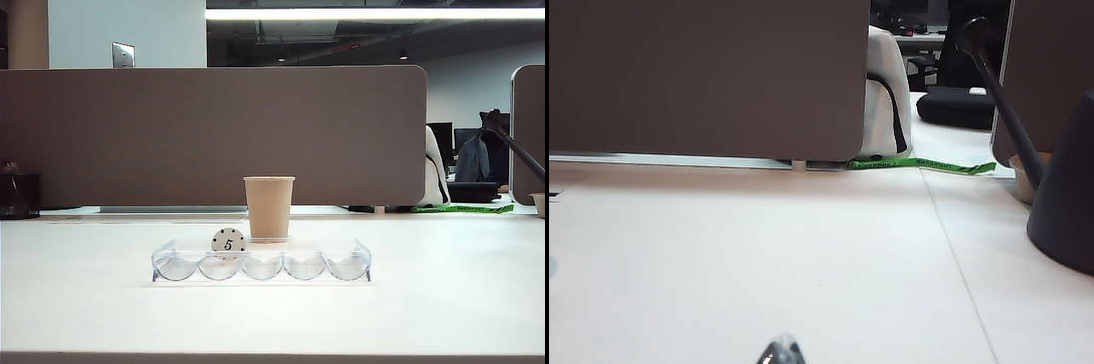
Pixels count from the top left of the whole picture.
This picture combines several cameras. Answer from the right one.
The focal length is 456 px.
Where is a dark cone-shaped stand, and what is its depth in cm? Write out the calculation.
Position in the image: (1092, 187)
Opposite edges: (1084, 96), (1084, 273)
Size in the image = 273 − 96 = 177 px
True size ≈ 18.1 cm
Distance = focal length × true size ÷ size in the image = 456 × 18.1 ÷ 177 = 46.6 cm
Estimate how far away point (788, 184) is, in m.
0.68
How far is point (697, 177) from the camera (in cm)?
69.5
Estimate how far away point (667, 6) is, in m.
0.65
